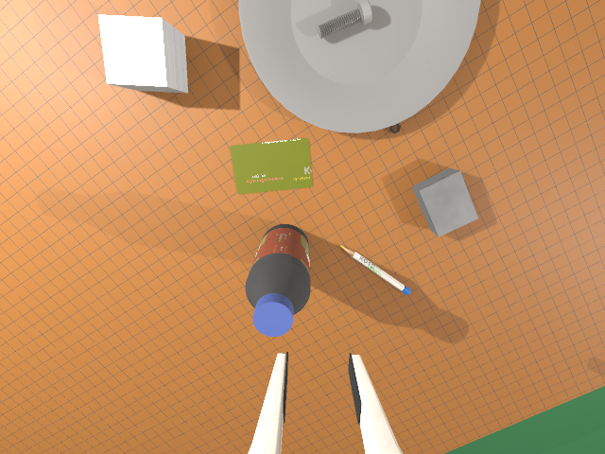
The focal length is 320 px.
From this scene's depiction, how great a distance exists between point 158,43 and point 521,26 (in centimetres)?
34.1

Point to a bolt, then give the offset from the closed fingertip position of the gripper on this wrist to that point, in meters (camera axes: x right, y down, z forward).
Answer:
[347,19], offset (0.033, -0.258, 0.134)

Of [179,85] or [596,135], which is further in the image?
[596,135]

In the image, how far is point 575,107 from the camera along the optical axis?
1.082 ft

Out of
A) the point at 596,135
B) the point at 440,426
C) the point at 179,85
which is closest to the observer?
the point at 179,85

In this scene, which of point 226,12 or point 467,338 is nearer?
point 226,12

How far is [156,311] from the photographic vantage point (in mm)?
407

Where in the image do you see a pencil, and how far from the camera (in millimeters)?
[378,270], 379 millimeters

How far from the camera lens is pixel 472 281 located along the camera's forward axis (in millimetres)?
391

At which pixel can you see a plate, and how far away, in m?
[356,57], 0.314 m

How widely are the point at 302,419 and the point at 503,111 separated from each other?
0.47 m

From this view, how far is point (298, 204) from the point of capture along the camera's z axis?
0.36m

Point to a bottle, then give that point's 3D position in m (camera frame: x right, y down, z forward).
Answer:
[279, 279], at (-0.019, 0.043, 0.256)

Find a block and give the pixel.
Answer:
(445, 201)

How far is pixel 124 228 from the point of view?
14.70 inches

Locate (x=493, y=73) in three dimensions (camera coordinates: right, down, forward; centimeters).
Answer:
(19.4, -15.6, 32.1)

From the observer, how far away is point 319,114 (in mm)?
318

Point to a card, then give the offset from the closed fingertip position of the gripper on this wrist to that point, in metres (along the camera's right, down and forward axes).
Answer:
[271,165], offset (-0.042, -0.134, 0.192)

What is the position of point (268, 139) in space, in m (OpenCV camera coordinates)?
(-0.036, -0.095, 0.342)

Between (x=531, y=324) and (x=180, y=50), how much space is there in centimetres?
52.0

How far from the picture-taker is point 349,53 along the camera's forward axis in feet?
1.03

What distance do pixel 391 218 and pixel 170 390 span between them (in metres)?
0.38

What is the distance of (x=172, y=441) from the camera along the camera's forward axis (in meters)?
0.47
